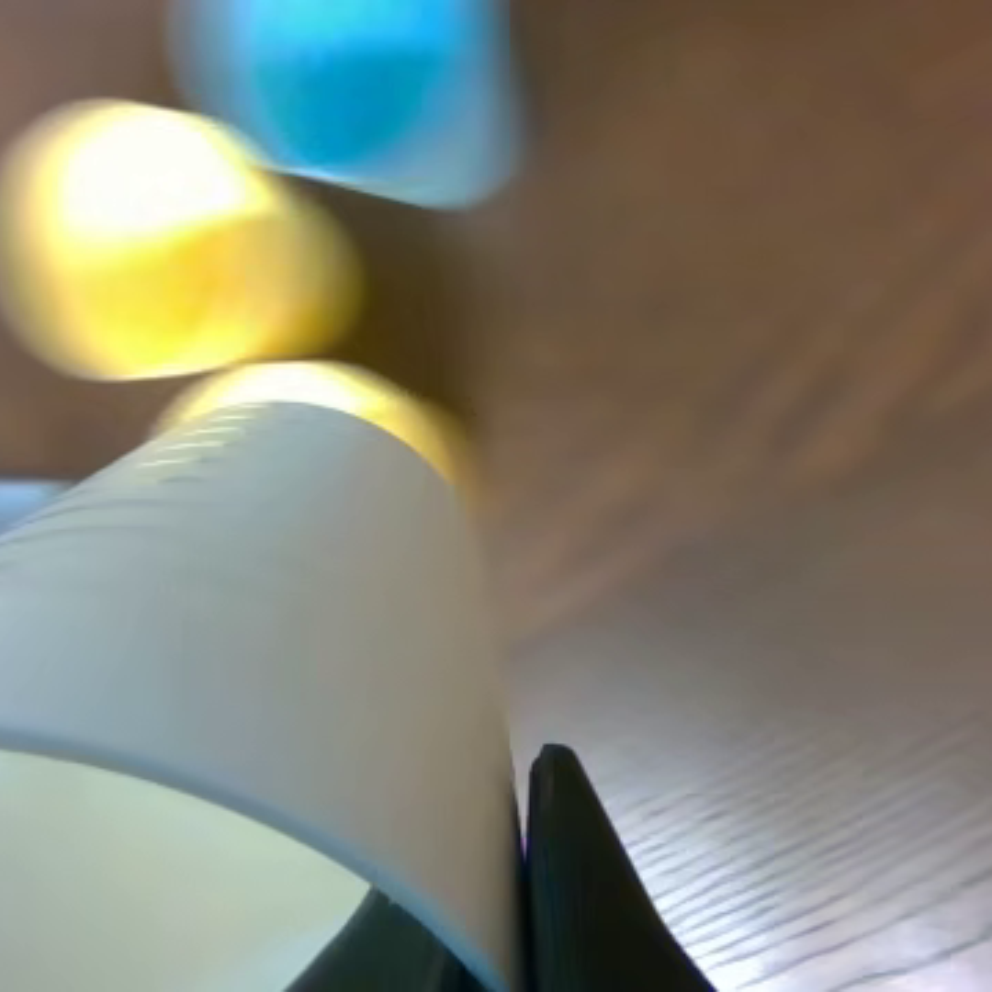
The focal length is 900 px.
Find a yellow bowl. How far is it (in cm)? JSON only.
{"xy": [169, 265], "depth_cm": 26.2}
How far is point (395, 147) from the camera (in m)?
0.24
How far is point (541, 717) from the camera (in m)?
0.32
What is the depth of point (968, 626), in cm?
28.6
